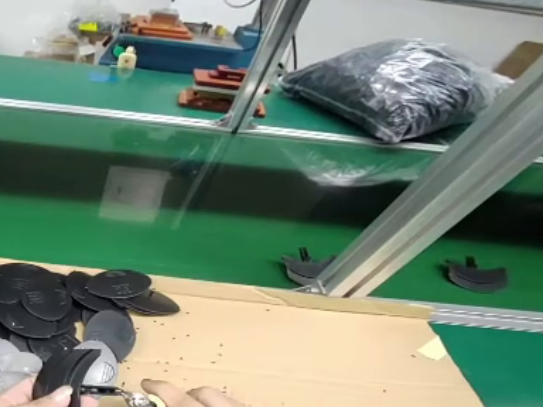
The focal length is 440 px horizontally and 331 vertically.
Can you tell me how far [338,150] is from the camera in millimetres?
1240

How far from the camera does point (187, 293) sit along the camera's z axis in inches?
19.43

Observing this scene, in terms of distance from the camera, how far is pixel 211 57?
1.47 meters

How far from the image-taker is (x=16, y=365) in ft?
1.03

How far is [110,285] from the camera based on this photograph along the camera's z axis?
0.45 m

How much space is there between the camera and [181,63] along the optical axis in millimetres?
1451

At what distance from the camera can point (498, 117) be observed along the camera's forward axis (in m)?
0.44

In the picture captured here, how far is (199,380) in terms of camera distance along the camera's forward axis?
1.325ft
